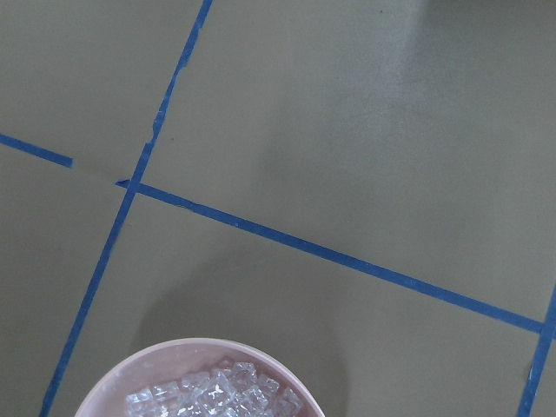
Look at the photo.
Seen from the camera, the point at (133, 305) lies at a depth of 388 mm.
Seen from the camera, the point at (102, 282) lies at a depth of 395 mm.
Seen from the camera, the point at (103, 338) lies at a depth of 387 mm.
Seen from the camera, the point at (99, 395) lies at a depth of 292 mm.
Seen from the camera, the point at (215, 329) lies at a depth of 377 mm.
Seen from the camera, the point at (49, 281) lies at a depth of 401 mm.
